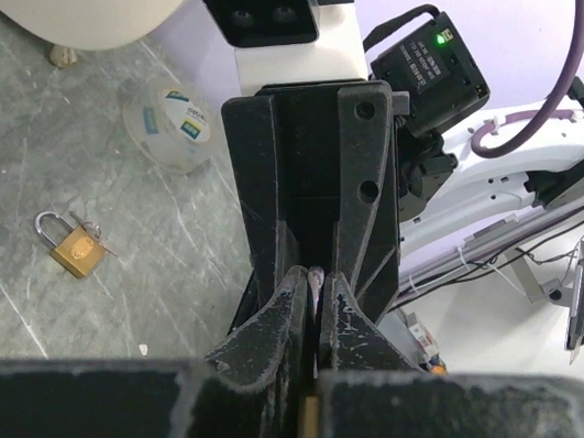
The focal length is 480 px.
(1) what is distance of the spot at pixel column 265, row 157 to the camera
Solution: about 19.9 cm
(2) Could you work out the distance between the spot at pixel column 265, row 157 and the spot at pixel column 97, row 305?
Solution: about 27.2 cm
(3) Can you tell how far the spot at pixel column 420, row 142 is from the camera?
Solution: about 31.2 cm
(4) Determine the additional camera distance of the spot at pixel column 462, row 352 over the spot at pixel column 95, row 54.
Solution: about 65.1 cm
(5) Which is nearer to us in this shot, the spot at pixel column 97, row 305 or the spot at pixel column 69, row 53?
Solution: the spot at pixel column 97, row 305
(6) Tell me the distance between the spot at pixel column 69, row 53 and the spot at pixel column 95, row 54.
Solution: about 7.2 cm
